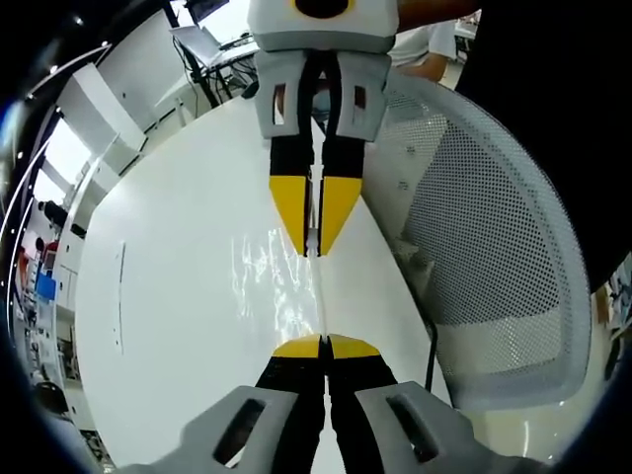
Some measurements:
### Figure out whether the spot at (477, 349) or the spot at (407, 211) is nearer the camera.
the spot at (477, 349)

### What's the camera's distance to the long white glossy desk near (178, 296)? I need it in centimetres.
~28 centimetres

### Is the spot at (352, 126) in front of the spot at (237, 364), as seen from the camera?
yes

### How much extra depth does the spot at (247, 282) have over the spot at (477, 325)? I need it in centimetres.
~9 centimetres

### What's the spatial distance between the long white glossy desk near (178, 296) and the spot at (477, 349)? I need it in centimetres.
~44 centimetres

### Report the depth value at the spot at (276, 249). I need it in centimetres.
~28 centimetres

